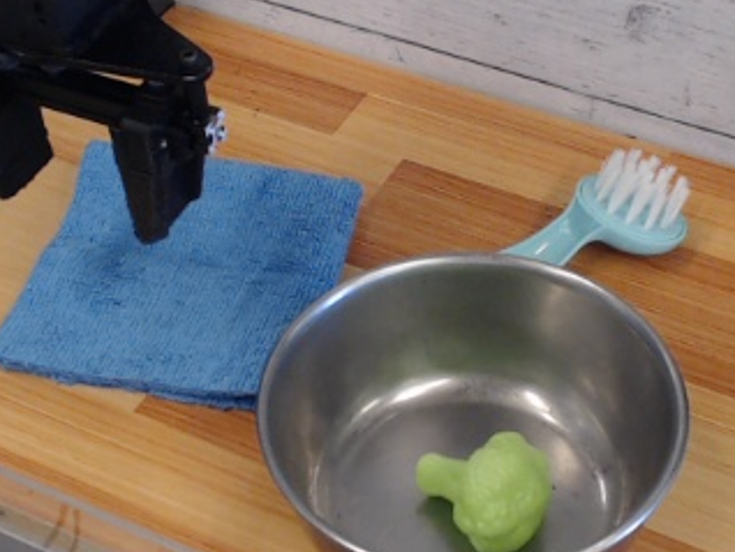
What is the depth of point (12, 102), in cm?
43.8
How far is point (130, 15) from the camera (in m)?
0.401
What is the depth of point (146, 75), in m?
0.384
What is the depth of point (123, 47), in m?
0.391
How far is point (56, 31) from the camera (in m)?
0.382
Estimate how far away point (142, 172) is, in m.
0.403
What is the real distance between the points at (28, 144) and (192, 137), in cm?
8.0
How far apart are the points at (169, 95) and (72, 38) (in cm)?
3.0
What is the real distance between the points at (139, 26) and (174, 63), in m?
0.021
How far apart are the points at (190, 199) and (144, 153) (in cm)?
4.5
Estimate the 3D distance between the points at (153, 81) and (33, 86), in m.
0.041
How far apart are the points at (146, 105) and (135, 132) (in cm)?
0.9
